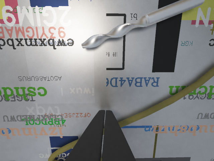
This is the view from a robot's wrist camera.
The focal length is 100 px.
The spot at pixel (194, 95) has a depth from the camera of 0.122 m.
From the lens, the spot at pixel (159, 54) is about 0.111 m away.
From the lens, the spot at pixel (165, 56) is about 0.111 m away.
From the look of it, the spot at pixel (158, 125) is 0.130 m from the camera.
The camera sees the spot at pixel (190, 39) at a depth of 0.108 m.
The spot at pixel (93, 16) is at a depth of 0.101 m.
